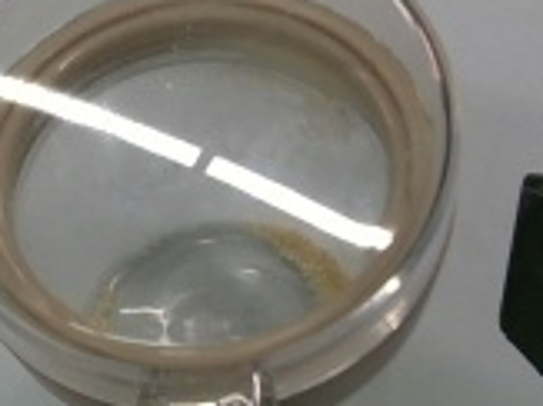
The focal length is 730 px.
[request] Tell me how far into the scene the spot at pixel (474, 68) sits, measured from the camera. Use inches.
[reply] Approx. 9.4 in
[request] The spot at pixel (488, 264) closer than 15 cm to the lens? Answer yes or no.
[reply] No
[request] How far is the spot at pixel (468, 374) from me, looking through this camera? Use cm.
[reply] Approx. 19.1 cm
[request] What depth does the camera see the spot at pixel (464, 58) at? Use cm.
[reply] Approx. 24.2 cm
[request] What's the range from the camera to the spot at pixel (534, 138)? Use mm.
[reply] Approx. 226 mm
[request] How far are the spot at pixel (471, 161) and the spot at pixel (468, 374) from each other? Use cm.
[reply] Approx. 6.4 cm
